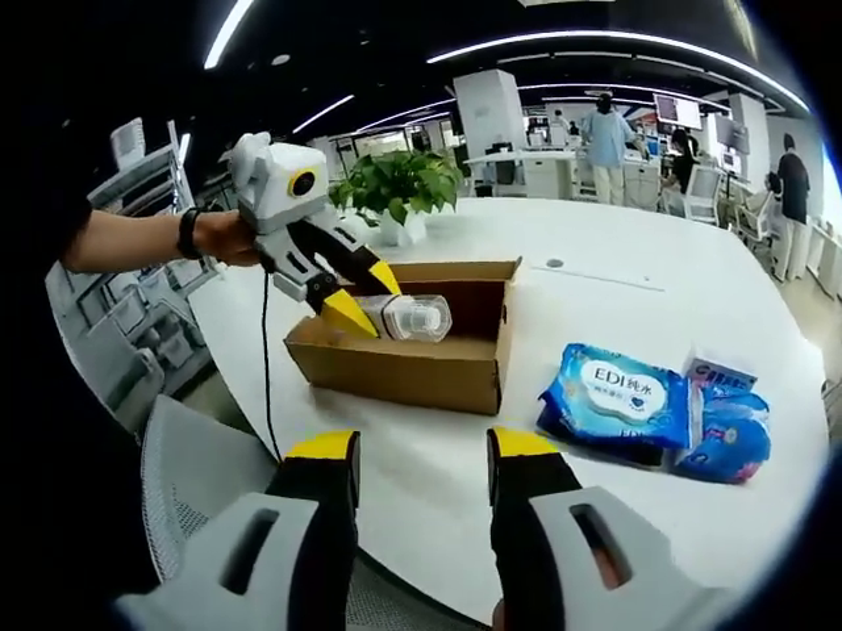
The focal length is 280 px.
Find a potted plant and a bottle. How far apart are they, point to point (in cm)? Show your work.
Potted plant: pixel (399, 184), depth ≈ 68.5 cm
Bottle: pixel (419, 318), depth ≈ 19.0 cm
Difference across the image ≈ 34.7 cm
Depth difference = 68.5 - 19.0 = 49.5 cm
Straight-line distance = √(difference across the image² + depth difference²) = √(34.7² + 49.5²) = 60.5 cm
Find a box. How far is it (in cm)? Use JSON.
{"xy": [457, 373], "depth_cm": 27.4}
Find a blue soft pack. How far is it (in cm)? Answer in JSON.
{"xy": [607, 395], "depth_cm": 23.1}
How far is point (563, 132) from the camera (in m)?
3.867
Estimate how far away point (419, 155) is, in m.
0.694
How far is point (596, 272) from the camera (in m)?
0.484
